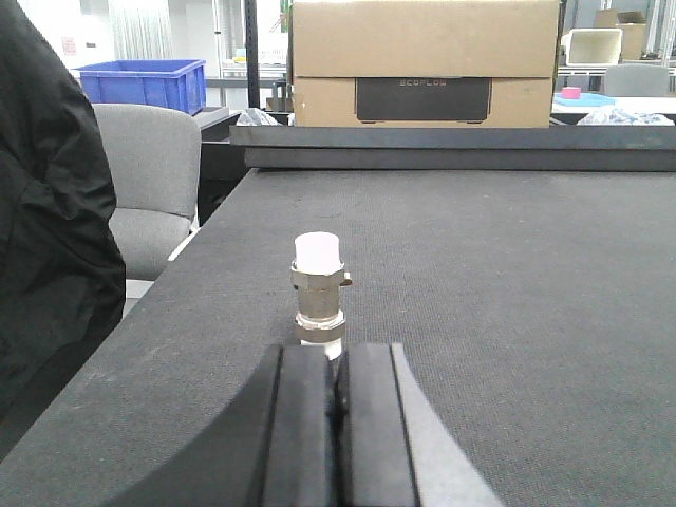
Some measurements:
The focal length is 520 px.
The point at x=102, y=315 and the point at x=226, y=259: which one is nearer to the camera?
the point at x=226, y=259
Say whether the point at x=44, y=80 sits closer to the lens than the point at x=245, y=118 does.
yes
At which pixel can you see the valve, and how far away, in m?
x=319, y=292, 0.371 m
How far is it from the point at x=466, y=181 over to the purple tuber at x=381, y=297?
not in the image
